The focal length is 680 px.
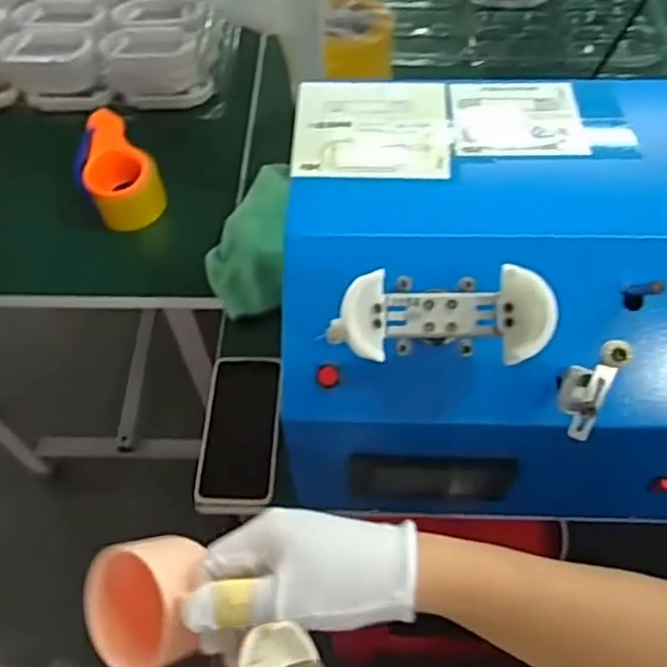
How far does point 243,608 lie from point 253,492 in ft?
1.147

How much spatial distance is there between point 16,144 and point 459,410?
0.843 metres

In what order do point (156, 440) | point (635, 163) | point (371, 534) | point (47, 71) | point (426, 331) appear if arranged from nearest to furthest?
1. point (371, 534)
2. point (426, 331)
3. point (635, 163)
4. point (47, 71)
5. point (156, 440)

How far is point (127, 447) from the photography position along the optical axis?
1.343 m

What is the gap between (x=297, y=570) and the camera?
33.7cm

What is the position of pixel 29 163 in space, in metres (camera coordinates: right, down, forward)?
(-0.453, -0.254, 1.006)

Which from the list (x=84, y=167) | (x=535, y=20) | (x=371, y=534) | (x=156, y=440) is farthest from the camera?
(x=156, y=440)

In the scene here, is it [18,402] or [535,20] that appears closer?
[535,20]

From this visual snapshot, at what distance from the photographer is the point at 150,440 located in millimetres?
1348

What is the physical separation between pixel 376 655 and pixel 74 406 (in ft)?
3.759

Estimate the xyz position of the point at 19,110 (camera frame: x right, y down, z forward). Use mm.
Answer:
(-480, -342, 1034)

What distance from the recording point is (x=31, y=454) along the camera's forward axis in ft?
4.565

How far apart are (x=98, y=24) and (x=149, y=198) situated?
0.312 m

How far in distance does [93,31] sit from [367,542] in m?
0.911

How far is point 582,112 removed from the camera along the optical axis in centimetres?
57.7

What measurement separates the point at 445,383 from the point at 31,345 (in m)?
1.528

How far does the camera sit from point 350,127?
0.568 m

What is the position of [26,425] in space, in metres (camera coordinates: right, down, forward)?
(-0.804, 0.240, 1.770)

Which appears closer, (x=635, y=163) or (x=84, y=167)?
(x=635, y=163)

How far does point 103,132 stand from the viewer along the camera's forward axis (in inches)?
34.76

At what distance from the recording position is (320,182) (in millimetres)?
535

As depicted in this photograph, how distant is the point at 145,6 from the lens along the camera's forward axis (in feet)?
3.402

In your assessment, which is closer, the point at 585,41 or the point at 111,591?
the point at 111,591
